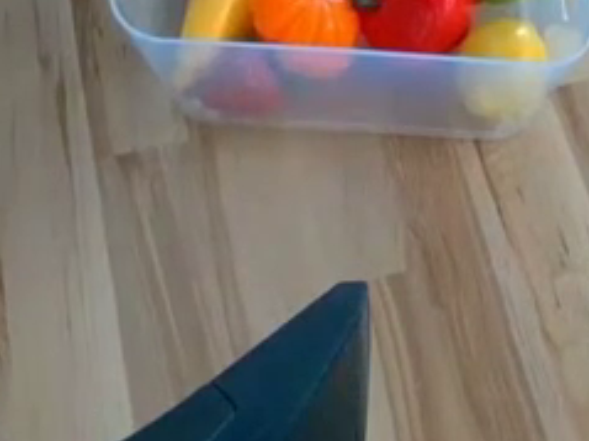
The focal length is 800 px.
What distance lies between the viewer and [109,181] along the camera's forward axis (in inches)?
15.08

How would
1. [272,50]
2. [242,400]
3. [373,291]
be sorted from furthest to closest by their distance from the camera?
[373,291] → [272,50] → [242,400]

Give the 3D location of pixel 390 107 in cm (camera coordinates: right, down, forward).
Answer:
(4.4, -5.2, 35.9)

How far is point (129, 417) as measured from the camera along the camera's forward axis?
34.3 cm

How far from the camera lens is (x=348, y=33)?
37.5 cm

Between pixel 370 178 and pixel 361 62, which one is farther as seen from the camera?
pixel 370 178

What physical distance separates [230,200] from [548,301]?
15.3cm

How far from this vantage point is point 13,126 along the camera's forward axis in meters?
0.396

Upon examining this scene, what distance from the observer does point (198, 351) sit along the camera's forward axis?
0.351m

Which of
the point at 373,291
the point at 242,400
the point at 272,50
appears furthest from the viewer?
the point at 373,291

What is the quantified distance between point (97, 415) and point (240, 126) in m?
0.143

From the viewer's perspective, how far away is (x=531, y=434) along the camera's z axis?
1.088ft

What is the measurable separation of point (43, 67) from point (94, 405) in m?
0.168

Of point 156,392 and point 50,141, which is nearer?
point 156,392

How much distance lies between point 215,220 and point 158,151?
4.5 centimetres

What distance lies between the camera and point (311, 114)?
0.371 meters

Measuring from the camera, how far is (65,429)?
13.47 inches

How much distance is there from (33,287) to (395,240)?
0.159 meters

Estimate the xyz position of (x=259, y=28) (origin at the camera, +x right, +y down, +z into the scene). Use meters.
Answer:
(-0.015, -0.090, 0.375)

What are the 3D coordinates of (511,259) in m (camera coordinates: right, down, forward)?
(0.101, 0.018, 0.361)

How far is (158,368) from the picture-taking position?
34.9cm

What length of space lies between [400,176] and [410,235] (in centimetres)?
3.1

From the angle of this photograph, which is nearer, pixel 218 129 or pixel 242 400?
pixel 242 400
